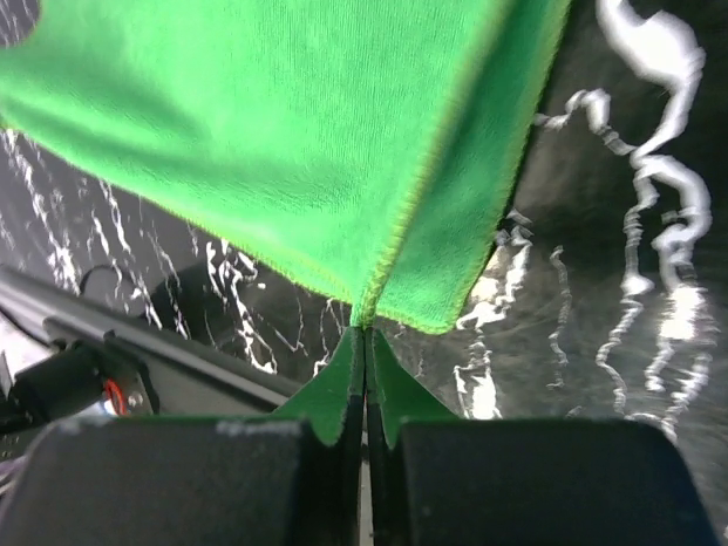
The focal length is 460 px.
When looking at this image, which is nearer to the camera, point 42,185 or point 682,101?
point 682,101

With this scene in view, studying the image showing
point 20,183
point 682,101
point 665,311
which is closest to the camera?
point 682,101

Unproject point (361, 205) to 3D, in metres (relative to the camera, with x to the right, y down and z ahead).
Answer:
(-0.001, -0.028, 0.193)

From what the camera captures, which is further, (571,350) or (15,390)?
(15,390)

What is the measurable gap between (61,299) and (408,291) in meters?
0.437

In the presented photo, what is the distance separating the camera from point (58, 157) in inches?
14.19

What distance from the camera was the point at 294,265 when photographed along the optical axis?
22.9cm

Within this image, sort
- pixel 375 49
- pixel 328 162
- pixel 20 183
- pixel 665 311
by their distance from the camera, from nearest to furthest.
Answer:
1. pixel 665 311
2. pixel 375 49
3. pixel 328 162
4. pixel 20 183

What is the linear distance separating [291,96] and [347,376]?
14.0 cm

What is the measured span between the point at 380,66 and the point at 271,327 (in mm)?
166

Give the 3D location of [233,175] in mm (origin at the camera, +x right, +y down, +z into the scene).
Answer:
(-62, -47, 220)

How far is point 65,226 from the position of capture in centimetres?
40.4

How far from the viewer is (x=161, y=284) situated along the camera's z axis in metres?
0.340

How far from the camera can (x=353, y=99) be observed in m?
0.182

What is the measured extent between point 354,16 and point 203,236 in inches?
6.51

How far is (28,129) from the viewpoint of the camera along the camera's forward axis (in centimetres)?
25.5

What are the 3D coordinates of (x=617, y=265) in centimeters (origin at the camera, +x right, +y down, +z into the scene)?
(8.4, -0.3, 15.0)

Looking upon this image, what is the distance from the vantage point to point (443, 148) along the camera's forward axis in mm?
162

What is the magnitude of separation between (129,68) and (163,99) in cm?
2.7

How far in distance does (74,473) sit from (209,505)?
0.010 m

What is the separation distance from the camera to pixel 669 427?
0.524 feet

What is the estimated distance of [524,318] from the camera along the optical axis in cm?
17.8

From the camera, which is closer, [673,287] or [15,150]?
[673,287]
